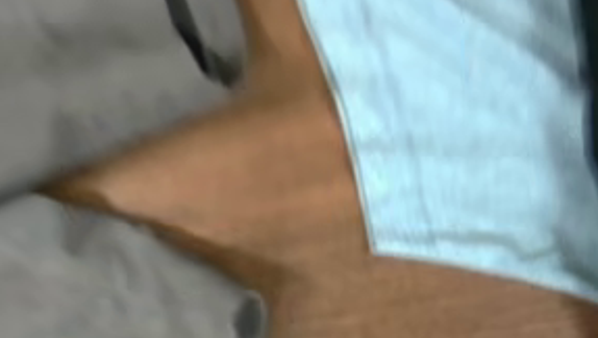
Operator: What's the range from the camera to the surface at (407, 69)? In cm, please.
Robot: 27.7
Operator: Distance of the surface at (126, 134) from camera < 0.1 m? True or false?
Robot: false
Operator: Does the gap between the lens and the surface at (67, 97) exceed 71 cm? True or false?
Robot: false
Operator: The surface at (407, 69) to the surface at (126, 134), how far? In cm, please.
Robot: 11.9
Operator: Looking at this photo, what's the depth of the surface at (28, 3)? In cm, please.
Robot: 29.9
